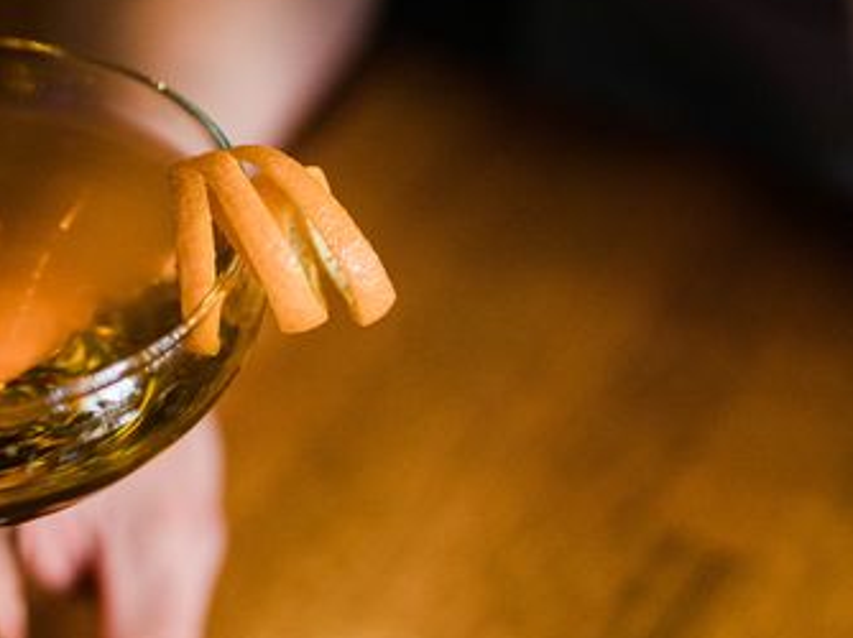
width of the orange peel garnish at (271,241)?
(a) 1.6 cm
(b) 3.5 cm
b

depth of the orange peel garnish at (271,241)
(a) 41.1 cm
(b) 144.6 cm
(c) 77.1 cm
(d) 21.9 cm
a

